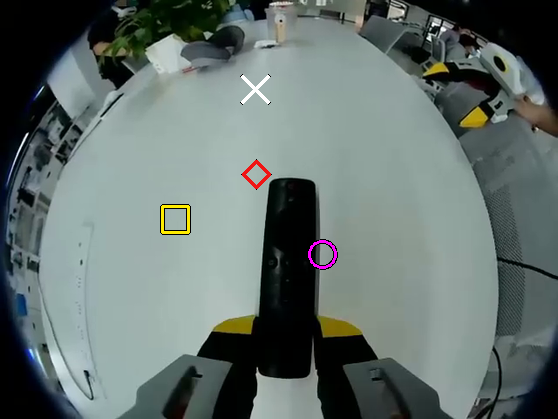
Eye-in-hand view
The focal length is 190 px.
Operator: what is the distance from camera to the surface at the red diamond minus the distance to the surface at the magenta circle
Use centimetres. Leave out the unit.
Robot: 2.5
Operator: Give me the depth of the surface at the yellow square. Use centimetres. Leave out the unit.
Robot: 15.3
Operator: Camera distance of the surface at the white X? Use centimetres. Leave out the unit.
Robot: 21.6
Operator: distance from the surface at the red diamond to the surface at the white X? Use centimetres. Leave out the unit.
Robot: 16.3
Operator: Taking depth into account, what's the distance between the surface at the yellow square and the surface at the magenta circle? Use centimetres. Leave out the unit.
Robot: 13.8
